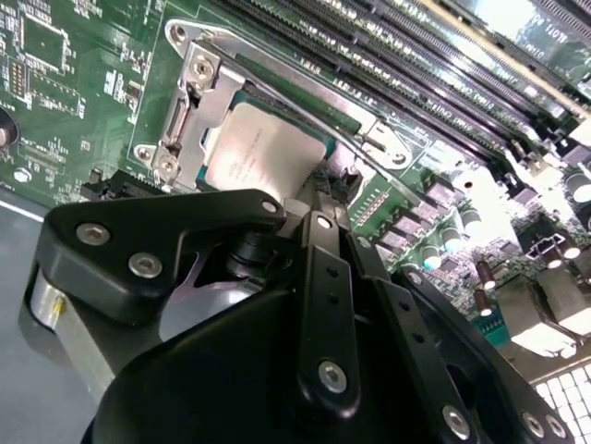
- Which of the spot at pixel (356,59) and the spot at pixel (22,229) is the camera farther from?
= spot at pixel (22,229)
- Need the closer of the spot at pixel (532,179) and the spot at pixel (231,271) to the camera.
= spot at pixel (231,271)
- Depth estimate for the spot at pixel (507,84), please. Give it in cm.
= 12.2
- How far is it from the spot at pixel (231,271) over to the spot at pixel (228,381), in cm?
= 4.9
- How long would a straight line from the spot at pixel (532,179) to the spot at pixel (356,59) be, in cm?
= 7.5
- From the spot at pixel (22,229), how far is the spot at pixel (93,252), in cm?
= 14.8
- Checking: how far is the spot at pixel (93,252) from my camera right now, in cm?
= 6.8
